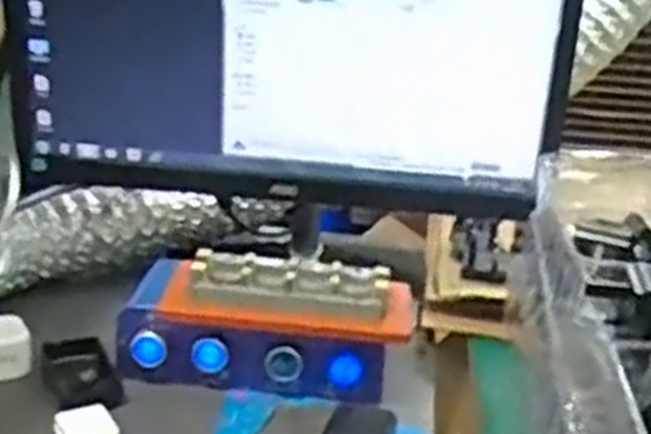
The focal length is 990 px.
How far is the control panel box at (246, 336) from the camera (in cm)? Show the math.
Opposite edges: (120, 310), (411, 340)
True size ≈ 24.5 cm
Apparent size = sqrt((411 - 120)^2 + (340 - 310)^2) = 293 px
Depth = focal length * true size / apparent size = 990 * 24.5 / 293 = 82.8 cm
